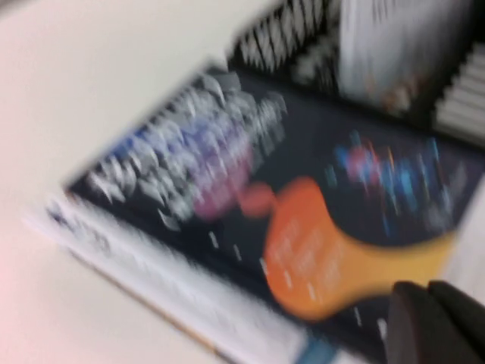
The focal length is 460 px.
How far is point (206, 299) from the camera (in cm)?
28.3
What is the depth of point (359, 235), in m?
0.287
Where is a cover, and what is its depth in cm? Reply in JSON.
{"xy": [315, 204], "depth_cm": 30.4}
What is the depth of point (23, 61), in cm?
55.0
